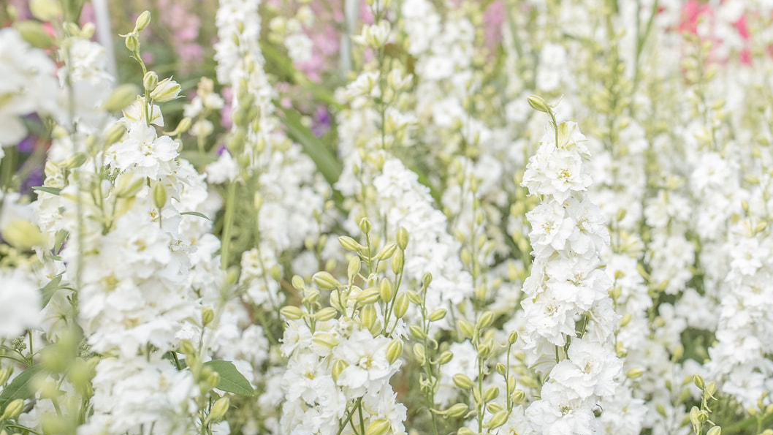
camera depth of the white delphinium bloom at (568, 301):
51.9cm.
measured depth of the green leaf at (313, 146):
91.4cm.
